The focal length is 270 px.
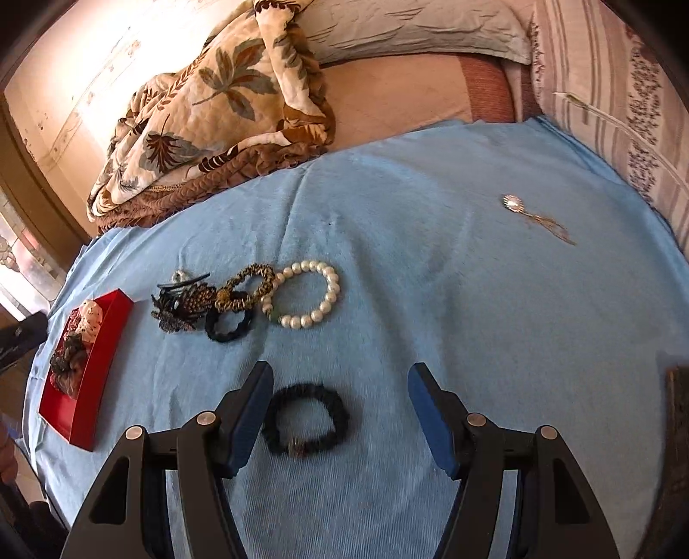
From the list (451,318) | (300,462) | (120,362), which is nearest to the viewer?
(300,462)

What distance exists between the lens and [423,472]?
0.376 ft

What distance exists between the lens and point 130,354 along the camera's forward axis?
247mm

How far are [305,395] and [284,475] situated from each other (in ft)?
0.18

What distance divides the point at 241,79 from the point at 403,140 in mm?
277

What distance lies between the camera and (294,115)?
1.141 ft

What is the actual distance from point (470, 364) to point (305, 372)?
108mm

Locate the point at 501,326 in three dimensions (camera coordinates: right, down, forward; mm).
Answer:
(104, 19, 148)

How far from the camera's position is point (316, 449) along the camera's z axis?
0.450 ft

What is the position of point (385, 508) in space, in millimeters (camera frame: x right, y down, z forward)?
(24, 115, 108)

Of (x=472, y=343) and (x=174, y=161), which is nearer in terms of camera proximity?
(x=472, y=343)

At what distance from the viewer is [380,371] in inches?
6.28

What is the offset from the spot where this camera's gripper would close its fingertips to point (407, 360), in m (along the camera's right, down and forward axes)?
(0.041, 0.003, 0.028)

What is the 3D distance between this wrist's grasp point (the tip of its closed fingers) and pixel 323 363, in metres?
0.05

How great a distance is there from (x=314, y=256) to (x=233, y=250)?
4.49 inches

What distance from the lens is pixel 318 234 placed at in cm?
25.8

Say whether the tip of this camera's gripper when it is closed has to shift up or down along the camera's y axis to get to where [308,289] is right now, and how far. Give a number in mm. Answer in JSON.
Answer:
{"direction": "up", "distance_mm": 43}

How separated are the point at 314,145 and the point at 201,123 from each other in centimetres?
20.0

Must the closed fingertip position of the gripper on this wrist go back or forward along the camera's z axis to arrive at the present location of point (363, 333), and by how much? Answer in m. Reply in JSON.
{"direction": "forward", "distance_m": 0.050}

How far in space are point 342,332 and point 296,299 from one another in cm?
5.4

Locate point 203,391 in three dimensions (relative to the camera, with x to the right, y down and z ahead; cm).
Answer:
(-11.4, 7.9, 18.9)

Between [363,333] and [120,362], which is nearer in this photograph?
[363,333]

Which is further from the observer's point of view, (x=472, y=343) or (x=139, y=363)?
(x=139, y=363)

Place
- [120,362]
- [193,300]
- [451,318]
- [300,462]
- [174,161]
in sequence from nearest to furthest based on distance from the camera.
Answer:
[300,462], [451,318], [193,300], [120,362], [174,161]

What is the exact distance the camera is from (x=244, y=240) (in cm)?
29.5

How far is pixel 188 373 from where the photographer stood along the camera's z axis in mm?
205

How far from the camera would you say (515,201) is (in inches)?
7.80
